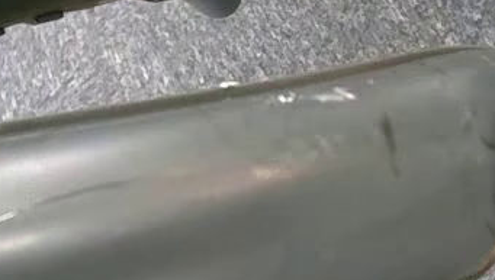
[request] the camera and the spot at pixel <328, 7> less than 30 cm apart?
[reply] nope
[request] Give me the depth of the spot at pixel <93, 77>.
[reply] about 97 cm
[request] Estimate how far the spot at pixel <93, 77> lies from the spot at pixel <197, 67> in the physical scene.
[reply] about 20 cm
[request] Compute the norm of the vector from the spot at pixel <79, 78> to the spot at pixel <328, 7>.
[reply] about 43 cm
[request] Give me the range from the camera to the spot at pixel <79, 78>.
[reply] about 99 cm
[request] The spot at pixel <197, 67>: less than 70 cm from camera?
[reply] nope
